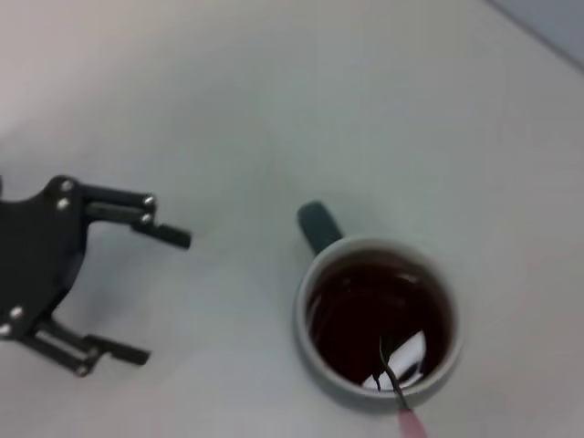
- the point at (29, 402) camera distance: 34.6 centimetres
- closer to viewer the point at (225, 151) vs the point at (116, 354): The point at (116, 354)
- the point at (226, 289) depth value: 35.9 centimetres
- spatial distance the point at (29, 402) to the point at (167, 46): 26.7 centimetres
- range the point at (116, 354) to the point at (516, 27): 34.9 centimetres
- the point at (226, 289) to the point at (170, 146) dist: 11.5 centimetres
